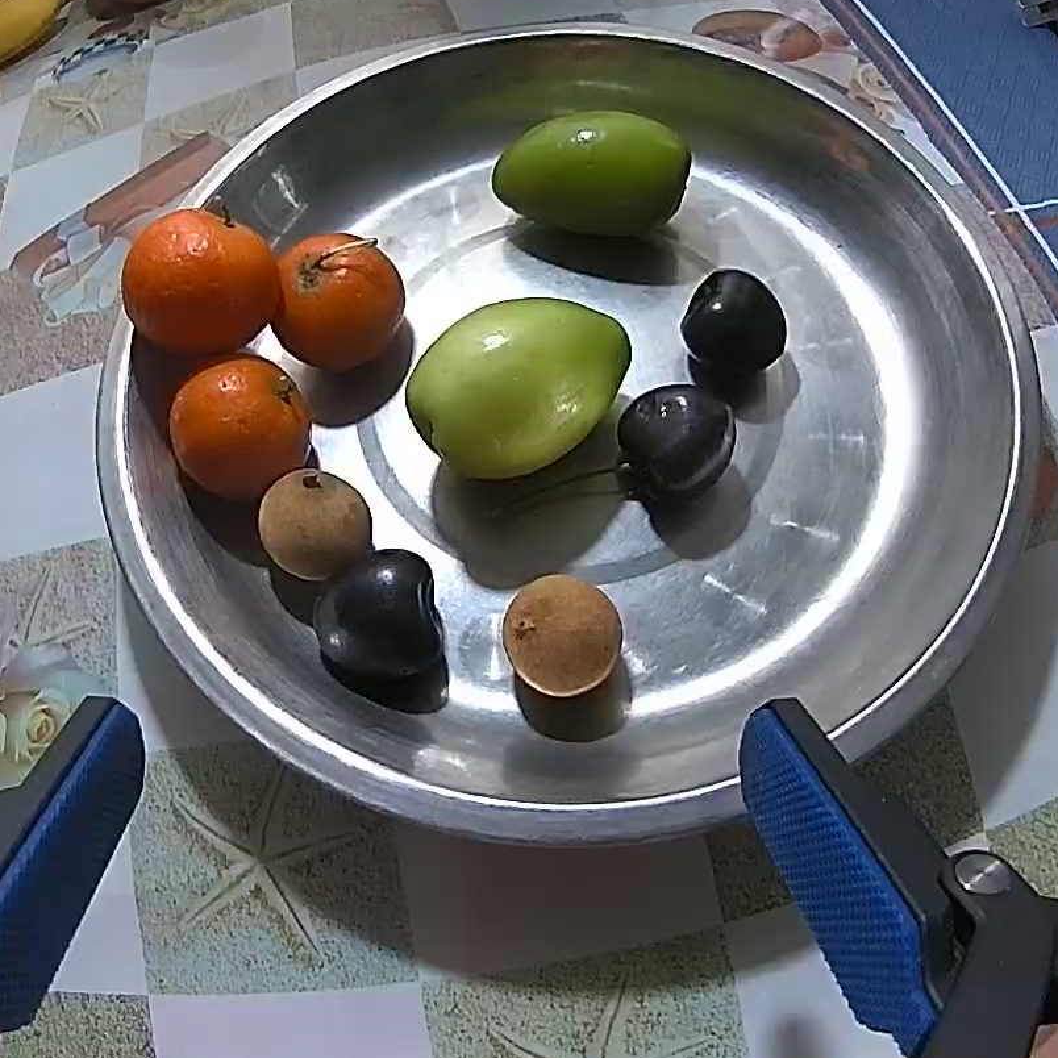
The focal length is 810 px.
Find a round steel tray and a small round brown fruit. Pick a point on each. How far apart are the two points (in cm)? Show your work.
Round steel tray: at (845, 565), depth ≈ 17.3 cm
Small round brown fruit: at (559, 629), depth ≈ 16.0 cm
Difference across the image ≈ 7.2 cm
Depth difference = 17.3 - 16.0 = 1.3 cm
Distance = √(difference across the image² + depth difference²) = √(7.2² + 1.3²) = 7.3 cm
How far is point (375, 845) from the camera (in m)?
0.167
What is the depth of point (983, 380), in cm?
16.3
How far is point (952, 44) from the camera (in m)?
0.251
